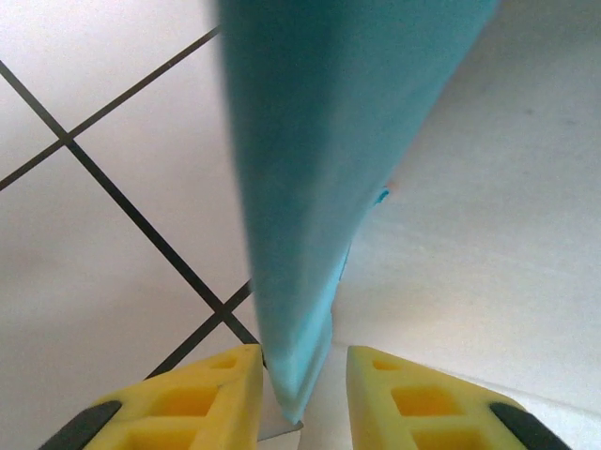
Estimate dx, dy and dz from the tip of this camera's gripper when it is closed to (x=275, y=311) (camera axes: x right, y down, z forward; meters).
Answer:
(-0.009, -0.006, 0.030)

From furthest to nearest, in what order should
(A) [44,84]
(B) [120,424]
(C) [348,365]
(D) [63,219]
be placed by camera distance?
1. (A) [44,84]
2. (D) [63,219]
3. (C) [348,365]
4. (B) [120,424]

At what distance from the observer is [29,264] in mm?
135

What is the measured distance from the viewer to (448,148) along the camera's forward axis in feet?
0.48

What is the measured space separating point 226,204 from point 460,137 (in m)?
0.10

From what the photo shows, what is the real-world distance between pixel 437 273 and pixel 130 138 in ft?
0.43

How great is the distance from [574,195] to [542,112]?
0.123 ft

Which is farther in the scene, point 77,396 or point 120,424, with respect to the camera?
point 77,396

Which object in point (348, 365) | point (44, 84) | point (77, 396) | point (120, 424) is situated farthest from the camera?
point (44, 84)

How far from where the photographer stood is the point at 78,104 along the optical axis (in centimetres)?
15.9

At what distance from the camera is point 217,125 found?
15.4 cm

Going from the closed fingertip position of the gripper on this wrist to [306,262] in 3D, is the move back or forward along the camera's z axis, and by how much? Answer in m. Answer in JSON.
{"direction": "forward", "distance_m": 0.034}

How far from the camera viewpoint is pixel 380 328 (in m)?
0.12

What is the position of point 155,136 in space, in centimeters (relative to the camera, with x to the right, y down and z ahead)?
(-5.9, -3.7, 15.3)

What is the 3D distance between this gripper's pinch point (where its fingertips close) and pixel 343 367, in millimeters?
32

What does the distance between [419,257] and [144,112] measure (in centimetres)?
12.6

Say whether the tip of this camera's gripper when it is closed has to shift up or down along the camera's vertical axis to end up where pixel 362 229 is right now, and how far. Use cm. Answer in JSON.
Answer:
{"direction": "up", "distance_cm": 3.3}

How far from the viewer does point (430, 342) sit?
123 mm

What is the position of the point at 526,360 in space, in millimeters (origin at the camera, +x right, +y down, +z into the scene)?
(74, 44, 120)

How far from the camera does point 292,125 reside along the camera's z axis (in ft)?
0.41

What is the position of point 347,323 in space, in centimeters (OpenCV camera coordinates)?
(1.7, 3.3, 12.5)

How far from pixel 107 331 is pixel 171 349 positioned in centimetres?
2.4

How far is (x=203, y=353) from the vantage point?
12.3cm

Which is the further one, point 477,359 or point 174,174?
point 174,174

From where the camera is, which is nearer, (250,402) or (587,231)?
(250,402)

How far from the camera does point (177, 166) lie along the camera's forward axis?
147 mm

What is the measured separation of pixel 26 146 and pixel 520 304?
0.20 metres
